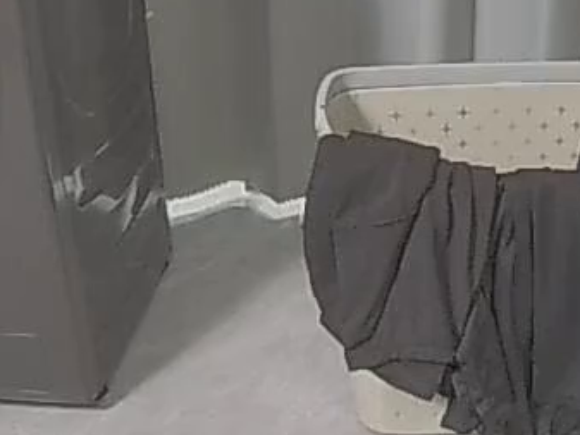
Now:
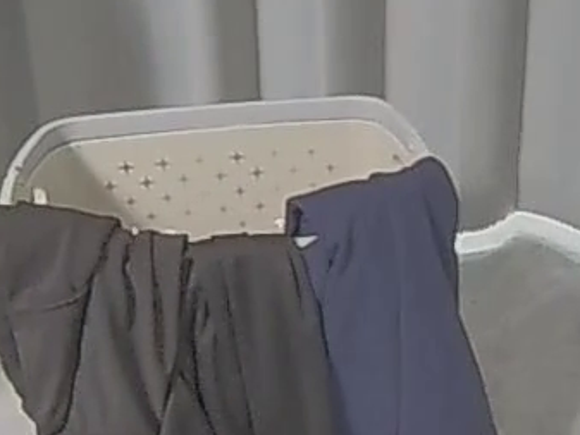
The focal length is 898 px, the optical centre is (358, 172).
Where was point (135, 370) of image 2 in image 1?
[446, 285]
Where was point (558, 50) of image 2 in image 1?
out of view
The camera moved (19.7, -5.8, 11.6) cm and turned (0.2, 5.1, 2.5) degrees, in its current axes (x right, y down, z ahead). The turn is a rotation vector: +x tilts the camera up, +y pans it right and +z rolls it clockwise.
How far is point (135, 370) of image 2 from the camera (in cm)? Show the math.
In image 1: (446, 285)
Lens distortion: too large to triangulate
Estimated depth ~ 72.0 cm
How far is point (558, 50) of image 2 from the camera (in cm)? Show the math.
In image 1: out of view, so can't triangulate
Estimated depth ~ 129.5 cm
